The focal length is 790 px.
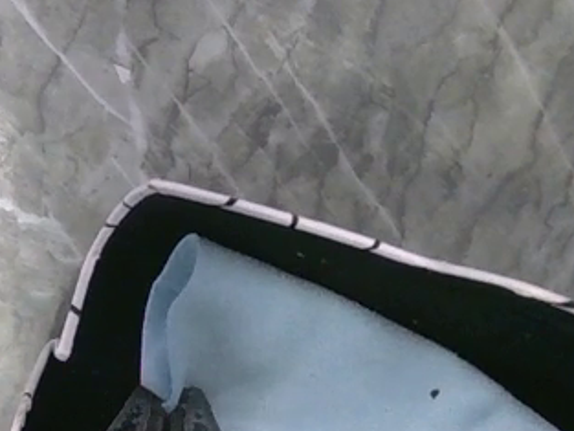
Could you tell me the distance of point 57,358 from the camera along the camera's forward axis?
151 millimetres

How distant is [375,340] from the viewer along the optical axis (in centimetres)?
15.8

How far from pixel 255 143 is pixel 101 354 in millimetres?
51

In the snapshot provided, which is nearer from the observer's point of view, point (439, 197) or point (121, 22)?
point (121, 22)

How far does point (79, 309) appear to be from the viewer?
0.482 ft

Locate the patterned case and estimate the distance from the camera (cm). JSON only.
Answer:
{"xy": [567, 358], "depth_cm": 17.3}

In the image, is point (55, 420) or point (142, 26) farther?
point (55, 420)

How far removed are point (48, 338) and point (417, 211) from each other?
7.5cm

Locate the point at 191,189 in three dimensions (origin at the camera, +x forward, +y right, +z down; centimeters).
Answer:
(14.4, -1.8, -0.4)

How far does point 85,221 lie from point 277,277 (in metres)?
0.038

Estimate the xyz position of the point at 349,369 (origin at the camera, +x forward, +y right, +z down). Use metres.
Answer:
(0.158, 0.012, 0.031)

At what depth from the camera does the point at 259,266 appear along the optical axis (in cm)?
15.2

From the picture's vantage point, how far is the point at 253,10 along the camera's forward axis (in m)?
0.137

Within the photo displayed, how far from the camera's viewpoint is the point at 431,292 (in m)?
0.162

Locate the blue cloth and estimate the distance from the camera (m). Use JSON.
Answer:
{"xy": [349, 415], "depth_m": 0.159}

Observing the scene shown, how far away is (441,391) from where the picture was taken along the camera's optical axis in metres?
0.162

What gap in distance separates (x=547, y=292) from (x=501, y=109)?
0.040 meters

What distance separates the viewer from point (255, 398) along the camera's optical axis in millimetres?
154

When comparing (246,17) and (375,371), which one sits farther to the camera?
(375,371)
